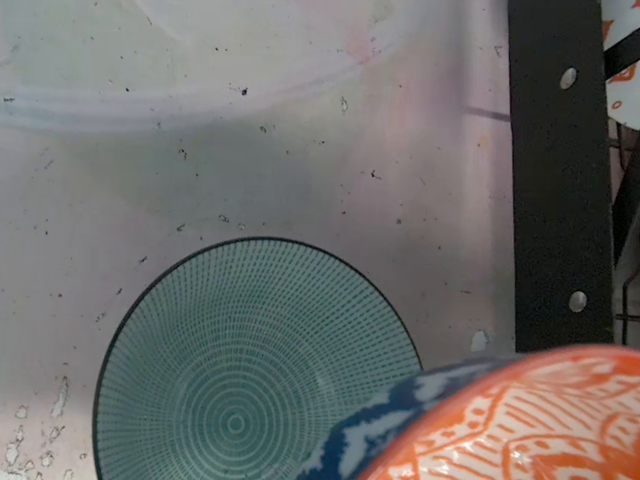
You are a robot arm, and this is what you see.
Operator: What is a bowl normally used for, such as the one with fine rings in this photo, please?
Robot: Holding or serving food.
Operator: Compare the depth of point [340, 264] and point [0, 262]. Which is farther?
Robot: point [0, 262]
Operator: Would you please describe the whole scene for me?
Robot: Patterned bowls rest on or above a pale, scuffed surface, including a teal one with fine rings and an orange and white one close to the camera. Part of a dark blue and white patterned item shows beside the orange one. A black strip with round silver fasteners runs down the right side, and a pale, translucent curved shape is at the top left.
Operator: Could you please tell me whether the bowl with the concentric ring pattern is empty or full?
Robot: The part of the bowl that can be seen is empty.
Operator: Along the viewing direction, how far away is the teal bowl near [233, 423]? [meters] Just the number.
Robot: 0.189
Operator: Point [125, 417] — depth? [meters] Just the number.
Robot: 0.143
